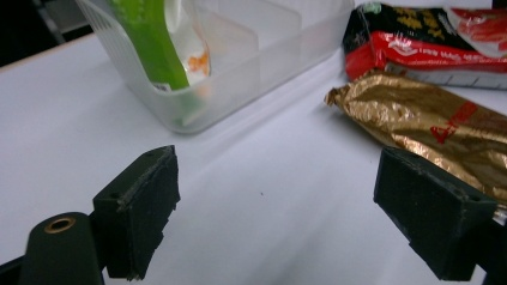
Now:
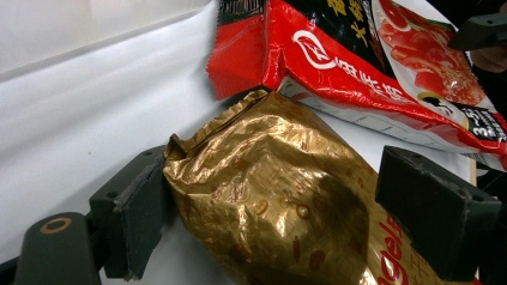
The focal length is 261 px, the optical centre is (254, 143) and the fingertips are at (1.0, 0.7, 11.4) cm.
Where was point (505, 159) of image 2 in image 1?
out of view
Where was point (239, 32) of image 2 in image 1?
[357, 53]
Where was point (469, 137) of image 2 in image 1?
out of view
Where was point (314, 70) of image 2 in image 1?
[404, 56]
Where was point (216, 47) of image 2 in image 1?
[347, 63]
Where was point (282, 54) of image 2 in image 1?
[383, 52]
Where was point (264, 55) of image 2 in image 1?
[373, 56]
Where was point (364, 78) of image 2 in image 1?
[446, 54]
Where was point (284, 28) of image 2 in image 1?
[382, 43]
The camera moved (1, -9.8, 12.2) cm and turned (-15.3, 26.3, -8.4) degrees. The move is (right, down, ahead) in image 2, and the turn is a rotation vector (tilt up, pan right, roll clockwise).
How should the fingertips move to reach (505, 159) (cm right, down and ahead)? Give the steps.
In image 1: out of view, so can't triangulate
Estimated depth ~ 17.9 cm
Right of the camera ~ 17.4 cm
Down from the camera ~ 1.1 cm
From the fingertips = (right, down, depth) - fingertips = (17.4, 1.1, 17.9) - (1.0, 0.7, 11.4) = (16.4, 0.4, 6.5) cm
Would closing now pinch that exact spot? no
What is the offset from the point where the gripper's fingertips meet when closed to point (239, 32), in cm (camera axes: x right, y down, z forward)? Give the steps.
In image 1: (357, 53)
Lens distortion: small
Without the rotation = (357, 53) rotated by (15.3, -26.3, 8.4) degrees = (254, -15)
Parallax in y = -15 - 32 = -47 px
Pixels from centre = -15 - 143 = -158 px
Depth = (focal length * move down - pixels from centre * move ahead) / parallax = (261 * (-9.8) - (-158) * 12.2) / (-47) = (-2557.8 - (-1927.6)) / (-47) = -630.2 / (-47) = 13.4 cm
Right of the camera = (x - centre x) * depth / focal length = (239 - 254) * 13.4 / 261 = -0.8 cm
Down from the camera = (y - centre y) * depth / focal length = (32 - 143) * 13.4 / 261 = -5.7 cm
From the fingertips = (right, down, depth) - fingertips = (-0.8, -5.7, 13.4) - (1.0, 0.7, 11.4) = (-1.8, -6.4, 2.0) cm
Would closing now pinch that exact spot? no
